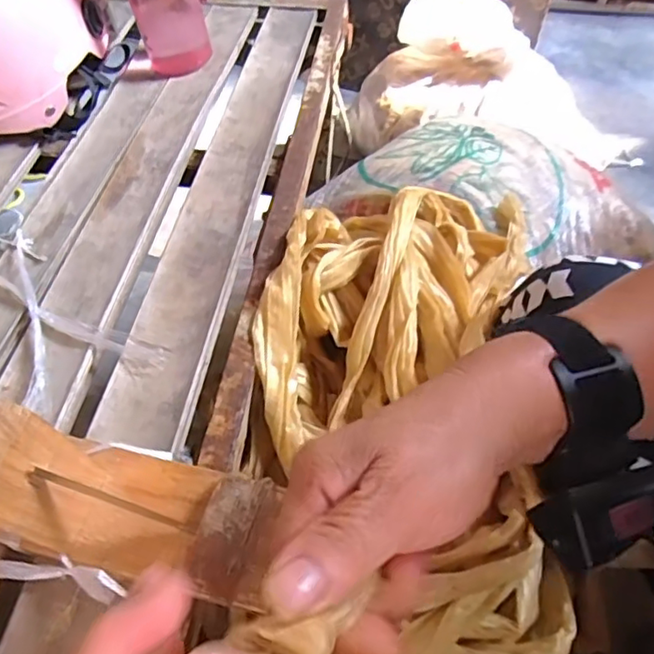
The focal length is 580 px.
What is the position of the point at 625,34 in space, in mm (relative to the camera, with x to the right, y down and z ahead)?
(819, -808, 1528)

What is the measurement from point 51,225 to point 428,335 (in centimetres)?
31.7

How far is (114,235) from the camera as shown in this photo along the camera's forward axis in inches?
17.81

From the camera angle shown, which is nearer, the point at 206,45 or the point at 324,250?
the point at 324,250

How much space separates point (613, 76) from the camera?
54.71 inches

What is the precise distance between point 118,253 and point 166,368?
0.360 feet

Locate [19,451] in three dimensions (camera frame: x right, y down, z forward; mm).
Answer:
(-127, 49, 245)

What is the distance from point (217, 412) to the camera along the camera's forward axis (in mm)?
385

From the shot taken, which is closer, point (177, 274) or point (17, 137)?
point (177, 274)

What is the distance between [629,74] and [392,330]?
134.0 centimetres

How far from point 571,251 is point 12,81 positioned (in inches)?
23.72

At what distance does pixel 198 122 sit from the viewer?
0.521m

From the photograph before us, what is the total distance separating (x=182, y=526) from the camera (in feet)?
1.069

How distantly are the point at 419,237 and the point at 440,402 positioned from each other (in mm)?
301

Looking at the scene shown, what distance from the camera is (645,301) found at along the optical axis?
0.292 meters

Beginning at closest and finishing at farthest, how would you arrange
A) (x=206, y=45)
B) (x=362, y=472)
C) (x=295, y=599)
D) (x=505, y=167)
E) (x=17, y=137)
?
(x=295, y=599)
(x=362, y=472)
(x=17, y=137)
(x=206, y=45)
(x=505, y=167)

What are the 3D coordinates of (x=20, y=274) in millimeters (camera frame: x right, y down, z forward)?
(-232, -41, 427)

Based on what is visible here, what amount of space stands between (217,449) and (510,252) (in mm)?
360

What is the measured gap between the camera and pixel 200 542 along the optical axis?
0.312 m

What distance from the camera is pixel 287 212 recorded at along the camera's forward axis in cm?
47.8

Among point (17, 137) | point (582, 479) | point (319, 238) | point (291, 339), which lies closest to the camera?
point (582, 479)

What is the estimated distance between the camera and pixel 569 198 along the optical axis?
709 millimetres

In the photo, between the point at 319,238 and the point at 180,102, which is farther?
the point at 180,102
